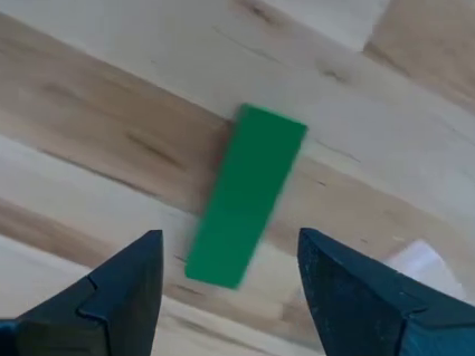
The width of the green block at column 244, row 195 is 27mm.
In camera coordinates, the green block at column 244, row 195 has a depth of 148mm.
